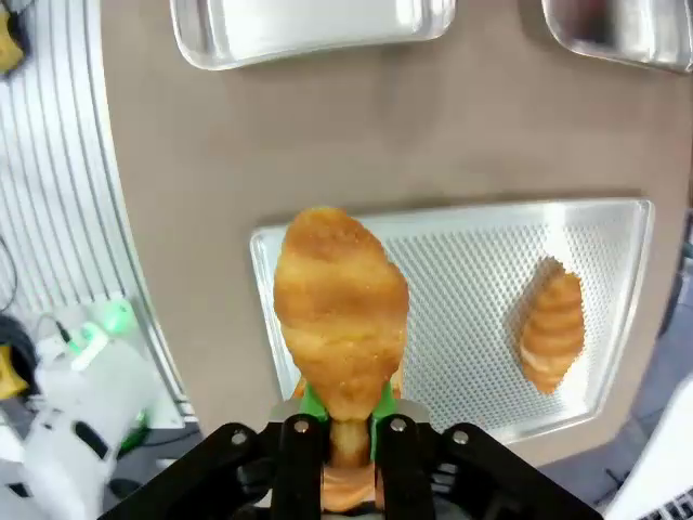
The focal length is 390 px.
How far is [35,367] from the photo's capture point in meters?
0.510

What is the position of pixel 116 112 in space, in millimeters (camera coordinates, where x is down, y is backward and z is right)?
(-131, -271, -194)

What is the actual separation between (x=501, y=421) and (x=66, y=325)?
0.610m

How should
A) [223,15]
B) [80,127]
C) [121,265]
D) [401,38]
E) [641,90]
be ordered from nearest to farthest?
[401,38] < [223,15] < [641,90] < [80,127] < [121,265]

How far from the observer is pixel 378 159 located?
0.305 metres

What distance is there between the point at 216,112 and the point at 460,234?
0.752ft

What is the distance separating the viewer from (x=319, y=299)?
110mm

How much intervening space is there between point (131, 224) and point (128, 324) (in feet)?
0.810

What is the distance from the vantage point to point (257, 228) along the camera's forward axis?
1.058 ft

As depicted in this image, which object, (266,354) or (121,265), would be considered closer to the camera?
(266,354)

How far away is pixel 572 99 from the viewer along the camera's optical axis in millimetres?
288

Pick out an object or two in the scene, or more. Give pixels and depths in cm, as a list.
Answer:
- croissant (341, 309): 11.0 cm
- tray (455, 282): 35.3 cm

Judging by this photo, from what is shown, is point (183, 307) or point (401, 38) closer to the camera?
point (401, 38)

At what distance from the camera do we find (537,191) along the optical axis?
1.059 feet

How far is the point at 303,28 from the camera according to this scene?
25.3cm

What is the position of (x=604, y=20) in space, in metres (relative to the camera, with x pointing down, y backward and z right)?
(-0.229, -0.252, 0.238)

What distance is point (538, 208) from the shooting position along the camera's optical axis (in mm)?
325

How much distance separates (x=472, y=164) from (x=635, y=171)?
19.0cm
